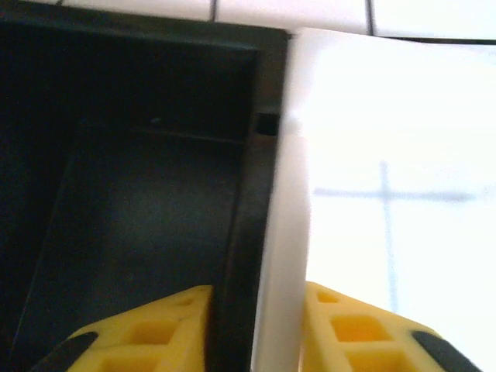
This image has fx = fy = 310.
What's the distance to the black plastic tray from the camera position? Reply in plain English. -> It's 16.7 centimeters away.
